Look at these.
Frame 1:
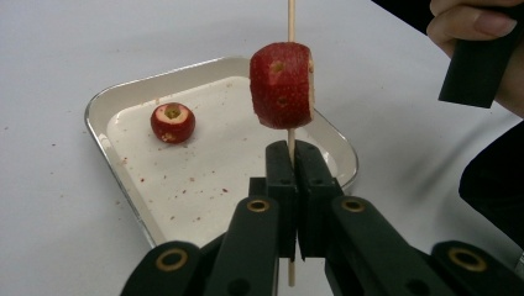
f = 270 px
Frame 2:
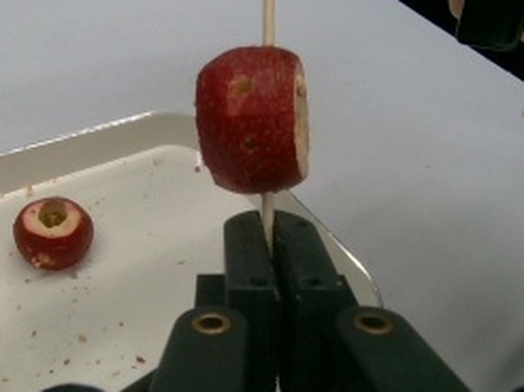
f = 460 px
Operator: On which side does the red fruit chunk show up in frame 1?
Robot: Left
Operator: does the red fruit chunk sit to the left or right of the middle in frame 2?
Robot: Left
